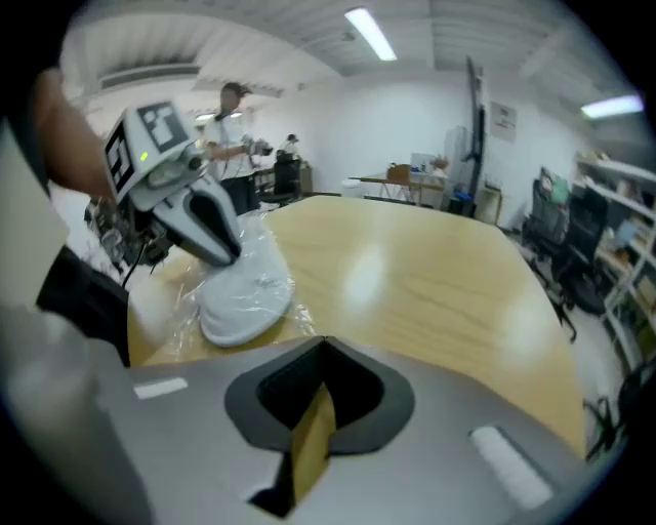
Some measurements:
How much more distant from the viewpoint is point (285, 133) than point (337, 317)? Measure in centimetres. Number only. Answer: 319.6
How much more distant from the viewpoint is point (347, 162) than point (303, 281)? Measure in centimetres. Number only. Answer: 279.2
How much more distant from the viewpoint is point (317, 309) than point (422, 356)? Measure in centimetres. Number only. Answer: 4.6
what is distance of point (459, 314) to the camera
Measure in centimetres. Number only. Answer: 11.8
